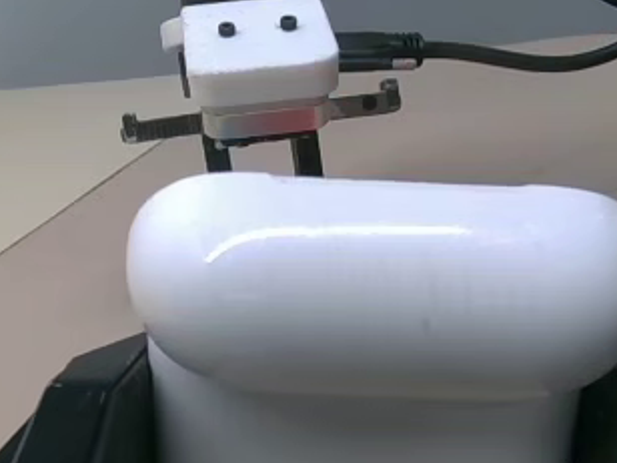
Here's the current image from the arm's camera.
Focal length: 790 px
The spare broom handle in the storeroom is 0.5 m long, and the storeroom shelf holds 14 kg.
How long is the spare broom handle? The spare broom handle is 0.5 m long.
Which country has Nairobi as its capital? Kenya
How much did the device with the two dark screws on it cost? Can't tell from the photo.
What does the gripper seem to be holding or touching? It seems to have a large, glossy white rounded object between the black parts at the bottom corners.
Need depth of the surface at (209,71) from the camera. Use millimetres. Number only. 240
Estimate how far the glossy white pebble-shaped case at (387,365) lies from the surface at (531,281) in the physical scene. Use millimetres. Number only. 15
What distance separates the surface at (153,385) from the camera (millimetres)? Number only. 86
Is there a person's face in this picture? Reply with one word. No
The glossy white pebble-shaped case at (387,365) — depth (millimetres)? Number only. 71
